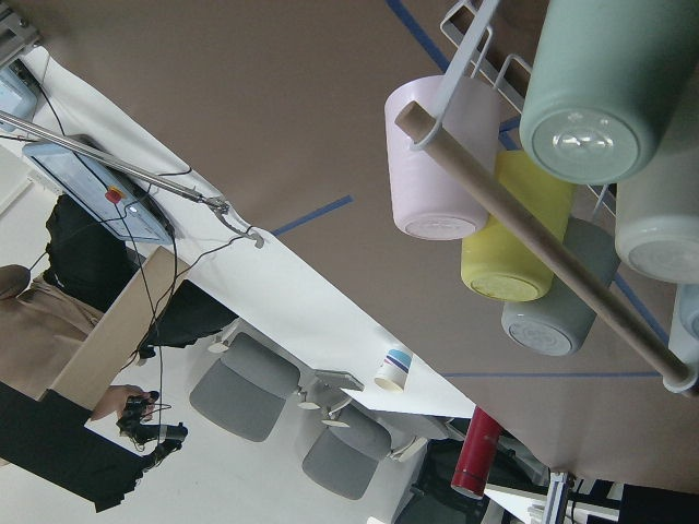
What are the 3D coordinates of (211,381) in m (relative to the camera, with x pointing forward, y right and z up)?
(2.459, -0.671, -0.565)

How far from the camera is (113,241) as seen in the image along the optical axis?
140.5 cm

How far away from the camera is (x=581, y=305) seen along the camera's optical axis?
0.350 meters

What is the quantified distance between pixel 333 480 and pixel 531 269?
2676mm

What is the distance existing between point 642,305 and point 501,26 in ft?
1.129

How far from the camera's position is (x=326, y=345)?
134.4 centimetres

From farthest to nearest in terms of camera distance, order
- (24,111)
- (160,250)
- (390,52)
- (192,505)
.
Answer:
(192,505) > (160,250) > (24,111) > (390,52)

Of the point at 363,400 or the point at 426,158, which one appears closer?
the point at 426,158

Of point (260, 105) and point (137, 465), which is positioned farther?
point (137, 465)

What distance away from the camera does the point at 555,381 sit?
2.478 ft

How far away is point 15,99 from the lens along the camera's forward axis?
0.881m

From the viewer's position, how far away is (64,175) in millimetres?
1062

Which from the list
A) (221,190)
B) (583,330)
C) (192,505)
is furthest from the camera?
(192,505)

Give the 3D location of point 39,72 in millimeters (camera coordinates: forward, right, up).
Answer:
(850, -521, 324)

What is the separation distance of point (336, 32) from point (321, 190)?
21.5 centimetres

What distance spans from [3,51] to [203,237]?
59.1cm

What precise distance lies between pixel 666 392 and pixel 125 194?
3.220 ft

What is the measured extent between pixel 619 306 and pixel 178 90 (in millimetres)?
495

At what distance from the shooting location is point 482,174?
0.803 ft

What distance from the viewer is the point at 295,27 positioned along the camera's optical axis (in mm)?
434

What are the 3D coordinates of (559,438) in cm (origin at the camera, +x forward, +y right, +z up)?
(91.9, 37.9, -31.4)

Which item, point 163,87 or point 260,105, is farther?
point 163,87

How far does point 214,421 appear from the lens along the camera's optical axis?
2420 millimetres
